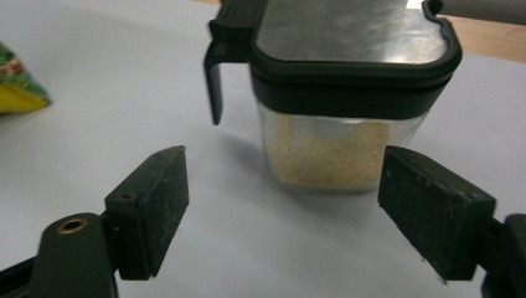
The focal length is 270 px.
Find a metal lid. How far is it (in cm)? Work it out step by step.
Position in the image: (377, 31)
Endpoints: (258, 32), (439, 32)
Apparent size = 439 - 258 = 181 px
Physical size ≈ 6.4 cm
Depth = focal length · physical size / apparent size = 270 · 6.4 / 181 = 9.5 cm
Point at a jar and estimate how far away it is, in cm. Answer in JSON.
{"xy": [352, 60], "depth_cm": 8.9}
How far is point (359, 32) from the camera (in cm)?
9.7
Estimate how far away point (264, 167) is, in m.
0.170
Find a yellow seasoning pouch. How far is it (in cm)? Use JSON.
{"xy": [22, 96], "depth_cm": 20.7}
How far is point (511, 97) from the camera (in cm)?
18.3
